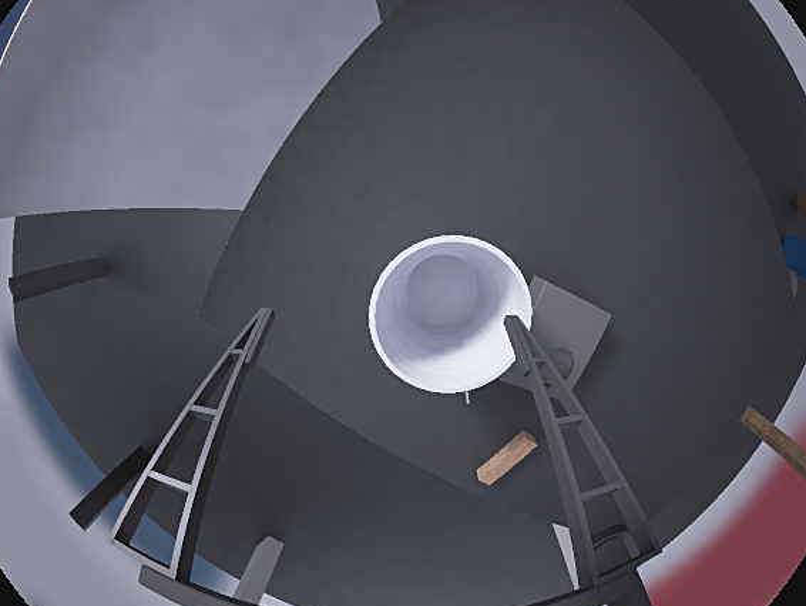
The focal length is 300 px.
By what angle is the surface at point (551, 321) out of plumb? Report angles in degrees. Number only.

90

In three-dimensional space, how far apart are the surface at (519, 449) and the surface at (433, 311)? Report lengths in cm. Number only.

15.9

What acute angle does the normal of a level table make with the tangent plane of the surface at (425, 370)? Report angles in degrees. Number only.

10

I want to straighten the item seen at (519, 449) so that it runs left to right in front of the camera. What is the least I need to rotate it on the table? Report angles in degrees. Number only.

53

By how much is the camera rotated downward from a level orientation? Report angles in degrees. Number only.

75

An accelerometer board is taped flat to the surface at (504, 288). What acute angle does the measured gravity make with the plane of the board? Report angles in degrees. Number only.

10

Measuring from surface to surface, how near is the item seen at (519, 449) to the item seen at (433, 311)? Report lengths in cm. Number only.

12.7

